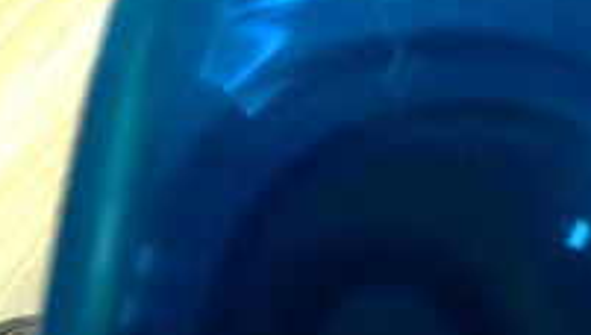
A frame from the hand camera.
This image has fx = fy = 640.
The spot at (60, 24) has a depth from the camera of 0.270 meters.
Of the spot at (4, 292) and the spot at (83, 42), the more remote from the camera is the spot at (83, 42).
From where the picture was taken, the spot at (57, 136) is about 0.251 meters away.
The distance from the spot at (83, 42) to the spot at (57, 136) is 0.044 meters.
distance from the spot at (60, 24) to the spot at (4, 292) is roughly 0.116 meters
